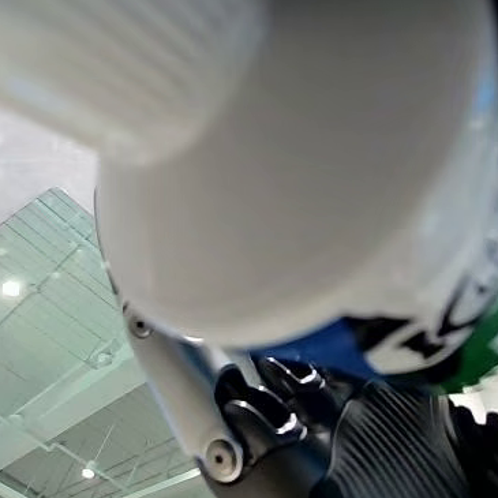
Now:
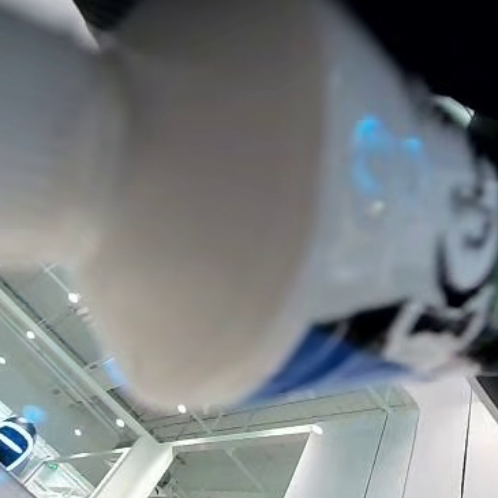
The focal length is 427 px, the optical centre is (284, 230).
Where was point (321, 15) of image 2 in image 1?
moved
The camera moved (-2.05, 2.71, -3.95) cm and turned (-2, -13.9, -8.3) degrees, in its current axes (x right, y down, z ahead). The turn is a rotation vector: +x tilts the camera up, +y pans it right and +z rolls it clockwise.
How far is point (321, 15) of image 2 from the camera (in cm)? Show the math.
In image 1: it moved, so can't triangulate
Depth by eye ≈ 6.7 cm
